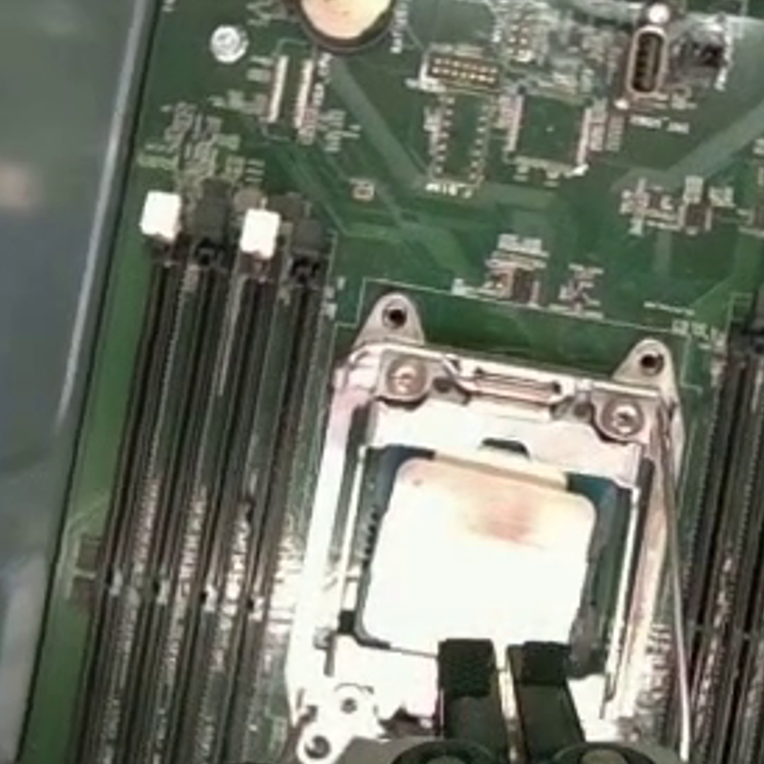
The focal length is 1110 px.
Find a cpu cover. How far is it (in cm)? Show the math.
Position in the image: (503, 408)
Opposite edges: (307, 532), (674, 522)
Size in the image = sqrt((674 - 307)**2 + (532 - 522)**2) = 367 px
Physical size ~ 7.8 cm
Depth = focal length * physical size / size in the image = 1110 * 7.8 / 367 = 23.6 cm
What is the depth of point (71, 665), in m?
0.236
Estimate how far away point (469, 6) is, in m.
0.241
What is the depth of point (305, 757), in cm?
23.0
